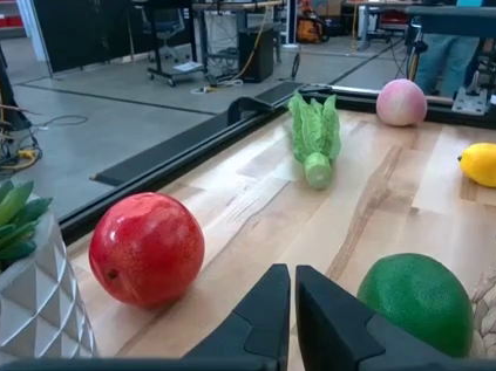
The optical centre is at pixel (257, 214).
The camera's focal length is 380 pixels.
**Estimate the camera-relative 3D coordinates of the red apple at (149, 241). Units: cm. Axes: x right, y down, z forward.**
[-7.2, 1.7, 25.2]

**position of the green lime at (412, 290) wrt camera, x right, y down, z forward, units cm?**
[8.7, 4.2, 21.3]

